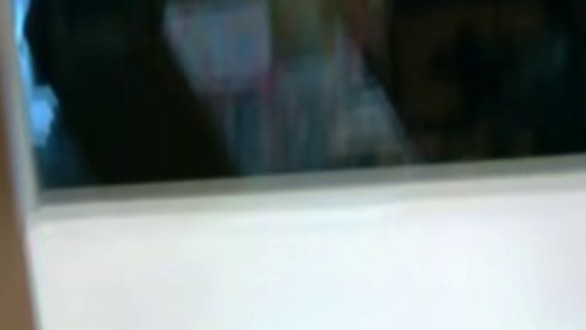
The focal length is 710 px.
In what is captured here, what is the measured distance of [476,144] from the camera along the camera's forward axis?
31.37 inches

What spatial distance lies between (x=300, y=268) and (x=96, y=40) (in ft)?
1.248

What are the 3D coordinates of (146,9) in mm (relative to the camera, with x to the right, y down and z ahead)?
(-183, -193, 856)

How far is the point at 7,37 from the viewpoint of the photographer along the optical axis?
87.2 cm

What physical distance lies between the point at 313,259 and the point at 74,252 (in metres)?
0.311

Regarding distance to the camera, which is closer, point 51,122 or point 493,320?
point 493,320

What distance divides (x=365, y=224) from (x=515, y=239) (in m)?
0.160

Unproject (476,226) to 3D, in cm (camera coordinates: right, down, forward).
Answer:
(19.7, 6.5, 78.6)

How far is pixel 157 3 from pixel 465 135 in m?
0.400

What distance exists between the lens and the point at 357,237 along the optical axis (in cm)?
81.9

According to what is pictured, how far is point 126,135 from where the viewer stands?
89.1 centimetres

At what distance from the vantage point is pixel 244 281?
86.0 cm

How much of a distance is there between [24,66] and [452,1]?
548 millimetres

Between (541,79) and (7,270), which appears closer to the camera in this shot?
(541,79)

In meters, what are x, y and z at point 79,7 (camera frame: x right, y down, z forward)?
(-0.274, -0.201, 0.873)

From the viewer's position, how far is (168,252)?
34.52 inches

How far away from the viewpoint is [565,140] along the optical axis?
2.544 feet

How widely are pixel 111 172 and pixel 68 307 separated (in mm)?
182

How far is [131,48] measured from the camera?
0.870 metres

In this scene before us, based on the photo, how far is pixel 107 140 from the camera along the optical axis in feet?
2.949

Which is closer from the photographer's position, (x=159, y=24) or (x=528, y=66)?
(x=528, y=66)
